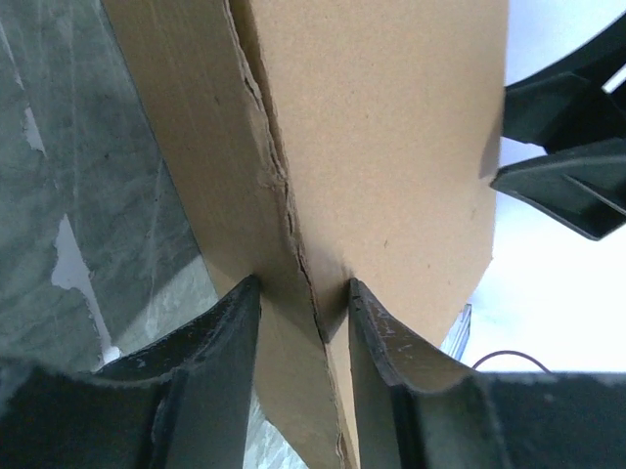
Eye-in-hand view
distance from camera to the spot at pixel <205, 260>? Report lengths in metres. It's 0.167 metres away.
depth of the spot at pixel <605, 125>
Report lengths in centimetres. Close to 25.3 centimetres.
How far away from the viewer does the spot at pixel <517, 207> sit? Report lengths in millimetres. Somewhere near 681 millimetres.
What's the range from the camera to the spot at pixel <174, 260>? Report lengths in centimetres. That's 15.6 centimetres.
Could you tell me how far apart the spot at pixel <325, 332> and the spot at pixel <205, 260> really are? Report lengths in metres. About 0.058 metres, straight-line.
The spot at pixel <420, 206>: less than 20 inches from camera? yes
